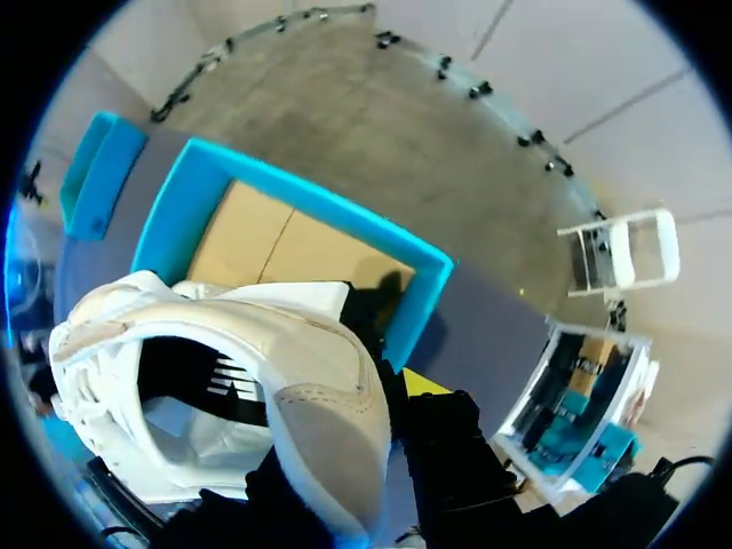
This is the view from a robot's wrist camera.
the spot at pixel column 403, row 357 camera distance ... 228 mm
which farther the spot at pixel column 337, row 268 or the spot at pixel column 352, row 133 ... The spot at pixel column 352, row 133
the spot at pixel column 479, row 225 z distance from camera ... 1200 mm
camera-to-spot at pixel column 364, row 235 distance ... 309 mm
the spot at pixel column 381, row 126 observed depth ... 1147 mm
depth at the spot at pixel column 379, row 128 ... 1145 mm
